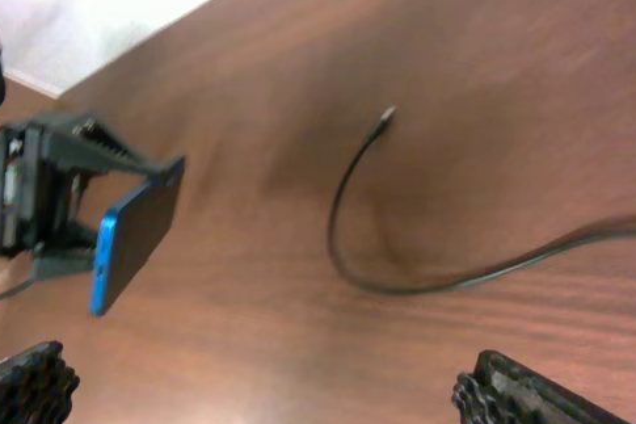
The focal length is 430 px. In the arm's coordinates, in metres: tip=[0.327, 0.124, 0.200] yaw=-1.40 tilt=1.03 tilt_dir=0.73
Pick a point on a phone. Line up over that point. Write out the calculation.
Phone: at (137, 219)
Going straight down, the gripper lands at: (514, 377)
Error right in the image ~ -0.182 m
Error up in the image ~ 0.100 m
Image right, in the arm's axes = (cos(yaw), sin(yaw)) = (cos(-1.40), sin(-1.40)) = (0.170, -0.985)
Image up, in the arm's axes = (-sin(yaw), cos(yaw)) = (0.985, 0.170)
Move = error right * image right + error up * image up = -0.182 * (0.170, -0.985) + 0.100 * (0.985, 0.170) = (0.068, 0.196) m
New position = tip + move = (0.327, 0.124) + (0.068, 0.196) = (0.395, 0.320) m
Length of the move = sqrt(0.068**2 + 0.196**2) = 0.207 m
Lined up to begin with (within 0.02 m)? 0.207 >= 0.02, so no
